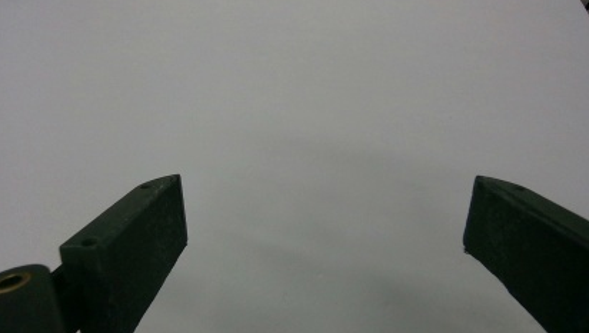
What's the range from the camera to the surface at (77, 20)? -> 26 cm
Depth of the surface at (502, 186) from the viewer? -> 8 cm
How far away does the surface at (308, 23) sit from the point where this was shot? -> 26 cm
Give me the depth of the surface at (415, 263). -> 13 cm
